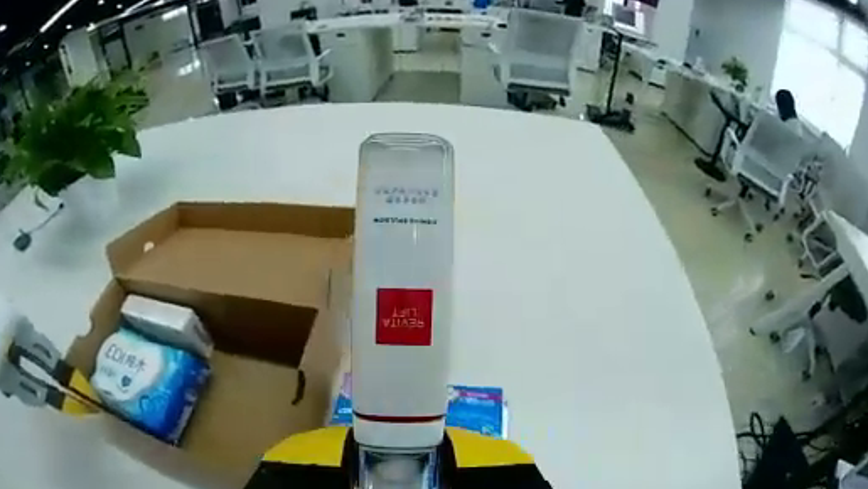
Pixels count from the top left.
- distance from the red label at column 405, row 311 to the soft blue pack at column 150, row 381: 0.320 m
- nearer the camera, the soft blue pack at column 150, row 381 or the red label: the red label
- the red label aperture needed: 0.014 m
